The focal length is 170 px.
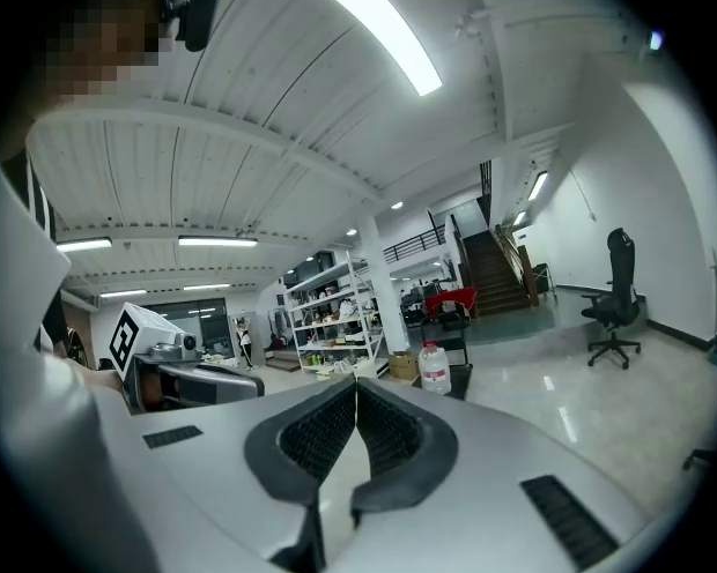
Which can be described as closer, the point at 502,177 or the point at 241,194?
the point at 241,194

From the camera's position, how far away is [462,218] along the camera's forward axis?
7850 millimetres

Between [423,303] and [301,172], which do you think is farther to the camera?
[423,303]

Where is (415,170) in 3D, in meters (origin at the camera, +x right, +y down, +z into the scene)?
(0.837, -1.716, 2.253)

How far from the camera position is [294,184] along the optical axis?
2051 mm

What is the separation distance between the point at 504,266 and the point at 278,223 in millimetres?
5750

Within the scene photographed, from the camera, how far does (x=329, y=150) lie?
5.470 feet

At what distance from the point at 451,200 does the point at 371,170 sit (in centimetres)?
794.4

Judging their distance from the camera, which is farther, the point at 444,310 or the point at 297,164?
the point at 444,310

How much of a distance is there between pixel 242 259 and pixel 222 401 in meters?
4.571

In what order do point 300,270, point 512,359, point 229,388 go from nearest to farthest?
point 229,388, point 512,359, point 300,270

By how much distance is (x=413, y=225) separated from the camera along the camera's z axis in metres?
8.590

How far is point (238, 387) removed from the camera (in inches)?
5.02

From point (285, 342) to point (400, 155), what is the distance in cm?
640.1

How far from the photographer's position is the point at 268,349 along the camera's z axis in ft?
19.185

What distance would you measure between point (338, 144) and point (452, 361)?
3.092 m

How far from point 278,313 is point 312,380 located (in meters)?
3.913

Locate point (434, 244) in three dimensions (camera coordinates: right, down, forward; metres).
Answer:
(3.686, -2.078, 8.043)

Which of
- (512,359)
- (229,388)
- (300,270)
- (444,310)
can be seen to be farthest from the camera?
(300,270)

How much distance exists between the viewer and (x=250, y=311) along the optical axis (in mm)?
5707

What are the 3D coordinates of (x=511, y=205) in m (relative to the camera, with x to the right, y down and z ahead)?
(4.116, -2.241, 3.596)

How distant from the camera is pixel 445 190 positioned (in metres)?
6.608

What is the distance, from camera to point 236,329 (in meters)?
4.669
